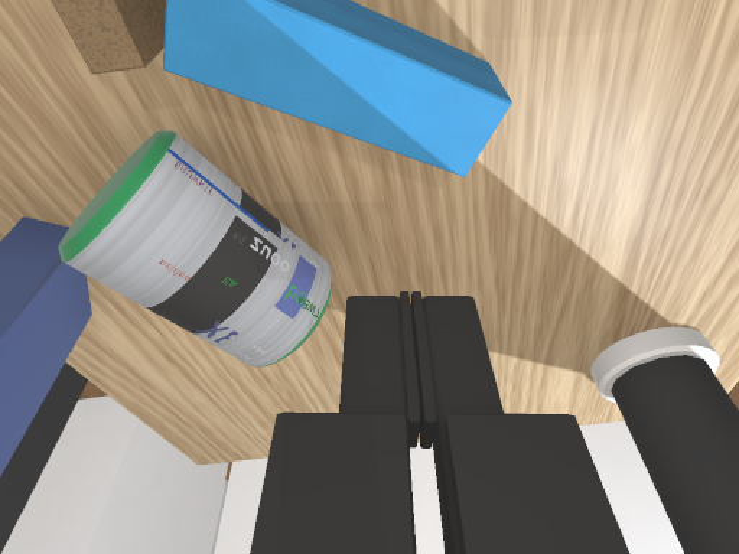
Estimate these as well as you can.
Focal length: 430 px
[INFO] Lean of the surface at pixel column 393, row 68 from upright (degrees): 90°
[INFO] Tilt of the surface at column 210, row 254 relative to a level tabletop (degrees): 45°
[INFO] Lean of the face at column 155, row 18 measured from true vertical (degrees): 0°
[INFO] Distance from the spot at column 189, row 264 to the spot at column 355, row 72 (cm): 10.1 centimeters
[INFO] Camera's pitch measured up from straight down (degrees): 45°
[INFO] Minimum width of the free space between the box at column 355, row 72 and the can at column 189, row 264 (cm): 3.3 centimeters
